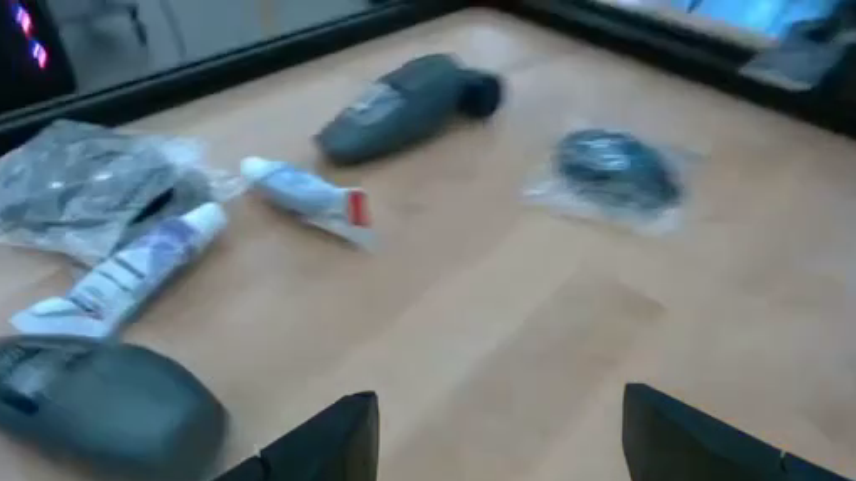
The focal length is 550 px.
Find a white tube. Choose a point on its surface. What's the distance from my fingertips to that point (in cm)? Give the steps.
Where the fingertips would meet: pixel (497, 403), depth: about 11.0 cm
White tube: pixel (115, 288), depth: about 24.3 cm
Ahead = object depth - fingertip depth = 24.3 - 11.0 = 13.3 cm
Right of the fingertips: about -15.9 cm
Down from the fingertips: about -2.8 cm
Total distance = sqrt(ahead^2 + right^2 + down^2) = sqrt(13.3^2 + (-15.9)^2 + (-2.8)^2) = 20.9 cm
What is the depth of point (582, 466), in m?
0.22
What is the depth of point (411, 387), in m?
0.24
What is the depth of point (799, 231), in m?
0.34
